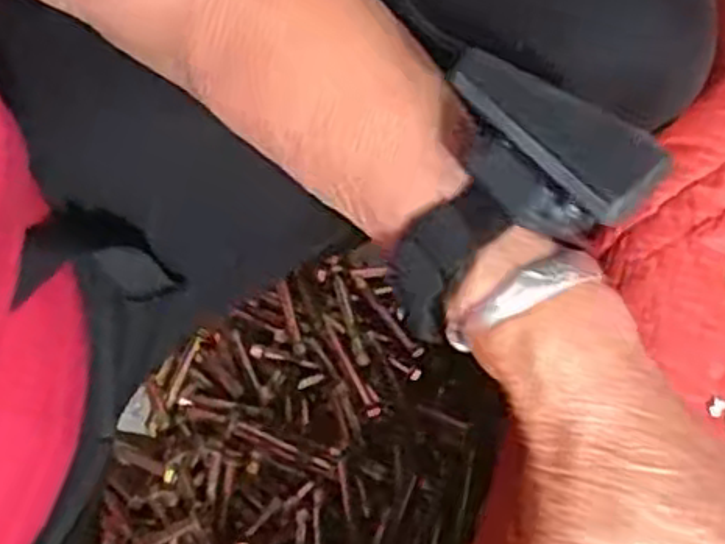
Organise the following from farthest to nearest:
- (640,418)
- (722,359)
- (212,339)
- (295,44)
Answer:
1. (212,339)
2. (722,359)
3. (295,44)
4. (640,418)

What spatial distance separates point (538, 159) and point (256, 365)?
21.42 inches

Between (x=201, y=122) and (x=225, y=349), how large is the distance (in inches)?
17.05

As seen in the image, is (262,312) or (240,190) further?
(262,312)

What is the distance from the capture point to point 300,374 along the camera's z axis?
75.4cm

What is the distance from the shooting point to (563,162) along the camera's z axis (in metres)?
0.260

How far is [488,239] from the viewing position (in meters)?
0.276

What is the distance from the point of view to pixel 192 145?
0.402 meters

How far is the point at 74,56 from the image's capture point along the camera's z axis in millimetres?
387

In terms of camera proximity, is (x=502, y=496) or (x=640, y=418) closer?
(x=640, y=418)

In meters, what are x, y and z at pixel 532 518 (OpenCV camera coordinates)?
(0.051, 0.073, 0.265)

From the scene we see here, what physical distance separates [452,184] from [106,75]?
7.05 inches

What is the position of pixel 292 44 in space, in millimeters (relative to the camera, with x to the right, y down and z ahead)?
(-23, -78, 308)

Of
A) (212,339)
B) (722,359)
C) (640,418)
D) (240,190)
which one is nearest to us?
(640,418)

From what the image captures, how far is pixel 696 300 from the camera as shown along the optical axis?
14.47 inches

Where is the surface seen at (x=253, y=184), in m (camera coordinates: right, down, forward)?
(-0.048, -0.039, 0.409)

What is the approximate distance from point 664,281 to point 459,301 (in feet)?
0.428

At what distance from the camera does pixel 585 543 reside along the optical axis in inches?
9.97

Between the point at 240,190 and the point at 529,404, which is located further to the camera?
the point at 240,190

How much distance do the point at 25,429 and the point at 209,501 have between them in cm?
40.1

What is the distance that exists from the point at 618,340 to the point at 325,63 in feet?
0.448

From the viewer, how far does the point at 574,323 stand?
0.276m

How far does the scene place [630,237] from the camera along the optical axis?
1.229ft
